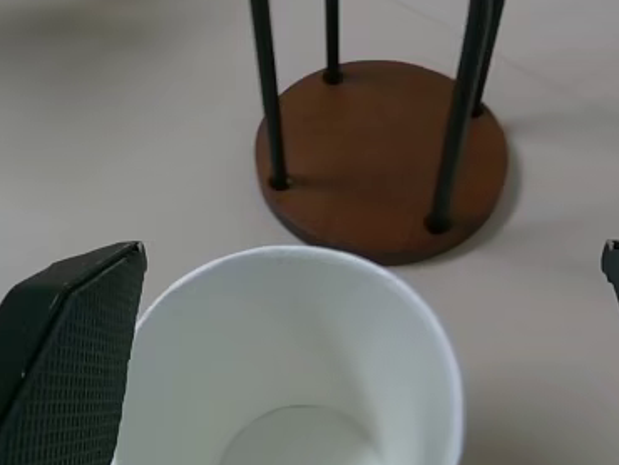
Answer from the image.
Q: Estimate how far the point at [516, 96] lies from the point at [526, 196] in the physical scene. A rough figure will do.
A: 57 millimetres
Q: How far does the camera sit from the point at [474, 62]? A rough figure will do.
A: 178 millimetres
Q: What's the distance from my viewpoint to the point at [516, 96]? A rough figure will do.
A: 298 millimetres
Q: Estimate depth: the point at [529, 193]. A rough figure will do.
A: 268 millimetres
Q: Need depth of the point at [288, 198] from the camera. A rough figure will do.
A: 259 millimetres
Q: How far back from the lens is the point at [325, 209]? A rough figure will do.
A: 255 millimetres
